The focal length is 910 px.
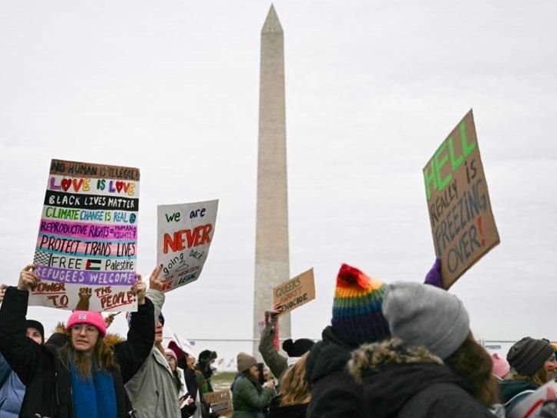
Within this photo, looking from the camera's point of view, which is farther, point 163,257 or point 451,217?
point 163,257

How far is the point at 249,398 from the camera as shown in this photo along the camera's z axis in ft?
27.3

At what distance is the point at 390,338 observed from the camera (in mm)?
2732

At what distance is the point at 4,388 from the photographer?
600 cm

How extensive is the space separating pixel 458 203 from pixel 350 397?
98 cm

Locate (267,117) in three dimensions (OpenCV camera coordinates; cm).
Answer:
(-35, -302, 3033)

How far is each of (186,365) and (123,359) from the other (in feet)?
15.4

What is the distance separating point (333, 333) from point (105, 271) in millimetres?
2853

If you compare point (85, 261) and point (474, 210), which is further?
point (85, 261)

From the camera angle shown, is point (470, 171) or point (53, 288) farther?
point (53, 288)

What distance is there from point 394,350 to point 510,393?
101 inches

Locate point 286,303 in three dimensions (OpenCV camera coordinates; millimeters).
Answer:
(87, 969, 9358)

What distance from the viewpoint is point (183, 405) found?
25.3 feet

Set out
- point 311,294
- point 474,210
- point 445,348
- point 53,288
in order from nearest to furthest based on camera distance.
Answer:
point 445,348, point 474,210, point 53,288, point 311,294

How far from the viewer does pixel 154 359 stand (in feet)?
19.2

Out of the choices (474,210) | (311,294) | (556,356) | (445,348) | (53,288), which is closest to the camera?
(445,348)

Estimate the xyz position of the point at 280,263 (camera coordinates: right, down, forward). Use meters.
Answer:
(0.08, 1.85, 31.01)

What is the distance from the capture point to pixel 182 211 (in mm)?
6633

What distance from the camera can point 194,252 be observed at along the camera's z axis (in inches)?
262

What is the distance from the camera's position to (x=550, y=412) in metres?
2.13

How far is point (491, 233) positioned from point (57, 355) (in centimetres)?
270

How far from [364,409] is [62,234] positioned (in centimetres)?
338

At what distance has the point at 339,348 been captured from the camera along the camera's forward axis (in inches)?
125
